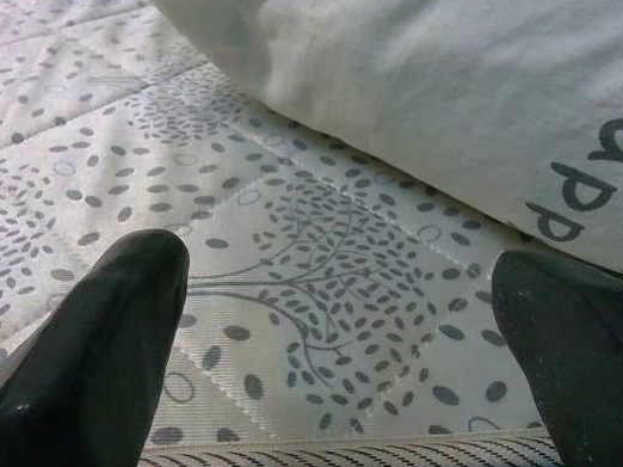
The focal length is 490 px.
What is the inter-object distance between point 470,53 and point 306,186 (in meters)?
0.09

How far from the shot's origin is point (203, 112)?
261 mm

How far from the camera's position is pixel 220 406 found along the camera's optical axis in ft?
0.49

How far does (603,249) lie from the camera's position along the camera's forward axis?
0.18 m

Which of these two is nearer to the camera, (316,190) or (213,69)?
(316,190)

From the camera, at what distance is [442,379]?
0.16 meters

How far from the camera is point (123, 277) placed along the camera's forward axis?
0.08m

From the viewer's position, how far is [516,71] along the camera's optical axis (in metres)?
0.15

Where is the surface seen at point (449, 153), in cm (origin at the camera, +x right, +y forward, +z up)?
(5.3, 18.6, 3.1)

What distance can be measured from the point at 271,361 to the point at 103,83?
0.20 metres

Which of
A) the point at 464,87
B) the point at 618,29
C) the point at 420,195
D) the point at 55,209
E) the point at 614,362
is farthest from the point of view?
the point at 420,195

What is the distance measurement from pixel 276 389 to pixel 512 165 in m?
0.11

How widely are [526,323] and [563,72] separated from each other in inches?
3.73

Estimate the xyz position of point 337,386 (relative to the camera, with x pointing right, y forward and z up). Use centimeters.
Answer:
(0.8, 15.7, -5.0)

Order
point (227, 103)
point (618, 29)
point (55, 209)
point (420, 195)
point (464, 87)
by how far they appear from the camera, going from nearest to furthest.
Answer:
point (618, 29) → point (464, 87) → point (55, 209) → point (420, 195) → point (227, 103)

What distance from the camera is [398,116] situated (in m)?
0.19

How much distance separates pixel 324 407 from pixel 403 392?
2.7 centimetres

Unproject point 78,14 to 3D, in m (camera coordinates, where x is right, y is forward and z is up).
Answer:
(-0.164, 0.337, 0.154)

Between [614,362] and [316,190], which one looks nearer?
[614,362]

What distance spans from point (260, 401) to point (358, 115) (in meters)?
0.12

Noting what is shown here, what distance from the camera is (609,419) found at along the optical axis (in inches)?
2.61

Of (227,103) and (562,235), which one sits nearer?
(562,235)

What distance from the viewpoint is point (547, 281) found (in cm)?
8.2
